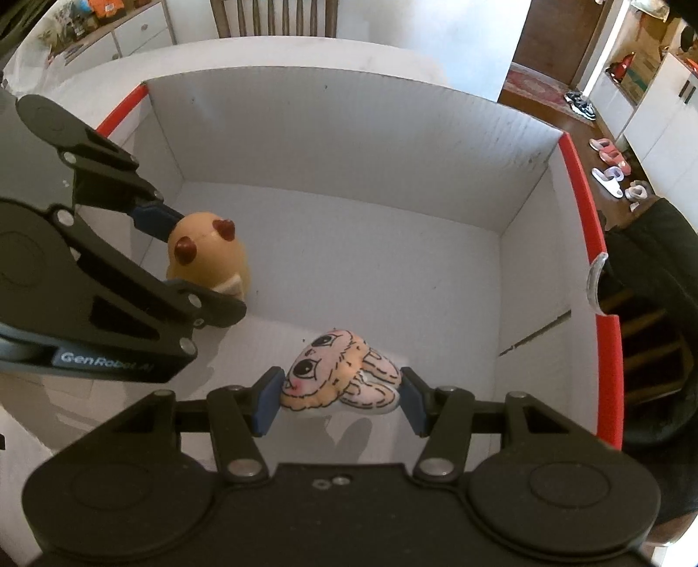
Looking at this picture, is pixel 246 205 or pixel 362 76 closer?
pixel 362 76

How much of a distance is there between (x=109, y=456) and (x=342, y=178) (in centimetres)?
21.7

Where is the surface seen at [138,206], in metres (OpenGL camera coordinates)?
(-0.101, 0.045, -0.131)

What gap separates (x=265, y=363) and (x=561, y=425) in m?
0.164

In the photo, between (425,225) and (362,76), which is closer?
(362,76)

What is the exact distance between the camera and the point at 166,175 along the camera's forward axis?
223mm

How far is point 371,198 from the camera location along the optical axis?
9.36 inches

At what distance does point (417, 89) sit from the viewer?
14.8 cm

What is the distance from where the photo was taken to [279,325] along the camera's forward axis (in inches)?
7.94

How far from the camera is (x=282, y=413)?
18.0 centimetres

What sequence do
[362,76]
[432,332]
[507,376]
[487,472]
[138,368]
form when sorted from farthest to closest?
[432,332] > [507,376] > [362,76] > [138,368] > [487,472]

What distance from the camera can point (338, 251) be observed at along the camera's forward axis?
224mm

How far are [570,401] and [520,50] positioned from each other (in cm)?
290.4

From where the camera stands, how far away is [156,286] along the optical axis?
0.322 feet

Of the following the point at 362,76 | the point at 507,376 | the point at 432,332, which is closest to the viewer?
the point at 362,76

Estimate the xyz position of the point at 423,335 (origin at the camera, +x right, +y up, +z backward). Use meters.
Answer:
(0.051, -0.023, -0.201)

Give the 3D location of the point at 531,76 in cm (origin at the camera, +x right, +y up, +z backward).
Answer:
(150.1, 178.2, -181.2)

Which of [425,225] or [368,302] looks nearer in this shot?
[368,302]

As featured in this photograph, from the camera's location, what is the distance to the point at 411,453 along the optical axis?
0.171 meters

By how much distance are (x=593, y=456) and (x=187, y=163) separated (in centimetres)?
29.7

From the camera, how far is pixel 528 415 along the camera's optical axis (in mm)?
77

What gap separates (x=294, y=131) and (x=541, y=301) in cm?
18.3

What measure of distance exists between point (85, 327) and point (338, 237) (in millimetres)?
185
